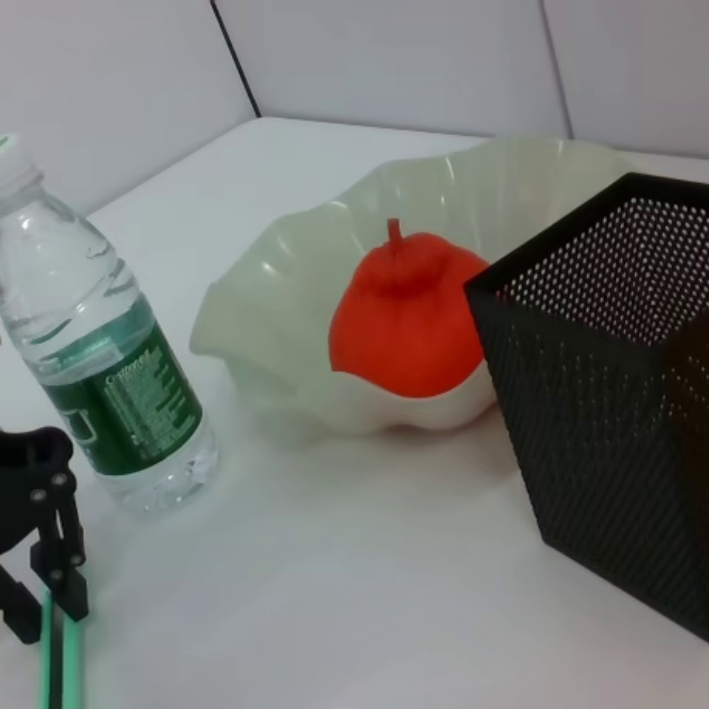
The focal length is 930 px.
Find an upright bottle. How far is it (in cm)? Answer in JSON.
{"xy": [87, 364], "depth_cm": 39.3}
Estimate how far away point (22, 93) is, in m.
0.806
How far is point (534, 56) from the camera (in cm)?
57.2
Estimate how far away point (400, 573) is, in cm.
35.0
